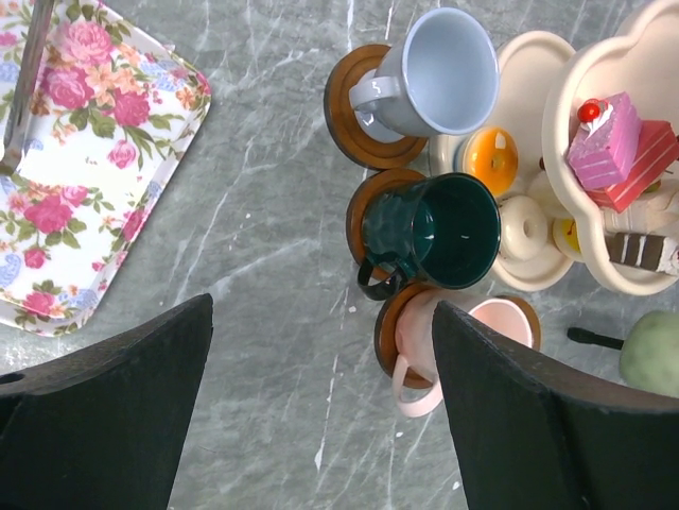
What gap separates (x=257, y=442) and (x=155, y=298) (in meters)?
0.151

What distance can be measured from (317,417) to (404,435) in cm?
10.3

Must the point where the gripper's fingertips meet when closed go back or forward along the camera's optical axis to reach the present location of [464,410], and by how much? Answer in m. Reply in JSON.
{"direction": "back", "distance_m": 0.039}

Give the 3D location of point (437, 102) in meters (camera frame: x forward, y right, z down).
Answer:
(0.339, 0.081, -0.127)

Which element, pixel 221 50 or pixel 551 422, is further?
pixel 221 50

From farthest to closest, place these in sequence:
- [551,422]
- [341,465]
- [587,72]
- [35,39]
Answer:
[341,465]
[587,72]
[35,39]
[551,422]

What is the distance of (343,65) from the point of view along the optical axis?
0.354 meters

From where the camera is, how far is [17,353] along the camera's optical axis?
0.278 m

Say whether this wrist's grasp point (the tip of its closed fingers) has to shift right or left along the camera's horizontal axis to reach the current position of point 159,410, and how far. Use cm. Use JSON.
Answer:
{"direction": "left", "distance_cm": 4.0}

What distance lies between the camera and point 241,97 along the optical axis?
0.331m

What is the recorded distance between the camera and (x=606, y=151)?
269mm

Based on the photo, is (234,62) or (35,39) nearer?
(35,39)

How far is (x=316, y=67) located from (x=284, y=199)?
11.7cm

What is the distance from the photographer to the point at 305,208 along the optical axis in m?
0.360

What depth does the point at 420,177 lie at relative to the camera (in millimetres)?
394

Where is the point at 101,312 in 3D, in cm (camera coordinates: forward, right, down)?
(29.8, -17.1, 4.0)

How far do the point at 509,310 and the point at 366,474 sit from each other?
211 mm

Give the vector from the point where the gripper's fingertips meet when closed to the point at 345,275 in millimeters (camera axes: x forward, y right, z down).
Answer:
(231, 12, -1)

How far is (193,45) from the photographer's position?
31.3cm

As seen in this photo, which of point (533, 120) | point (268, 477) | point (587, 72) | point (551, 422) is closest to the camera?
point (551, 422)

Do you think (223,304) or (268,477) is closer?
(223,304)

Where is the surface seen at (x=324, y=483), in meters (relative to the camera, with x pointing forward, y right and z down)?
(0.385, -0.013, 0.211)

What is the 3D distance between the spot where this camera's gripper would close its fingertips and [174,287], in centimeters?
20.7

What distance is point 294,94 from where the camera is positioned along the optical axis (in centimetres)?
34.9

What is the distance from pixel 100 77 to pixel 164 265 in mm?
138

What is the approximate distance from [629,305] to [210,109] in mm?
593

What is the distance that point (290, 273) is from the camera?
0.358m
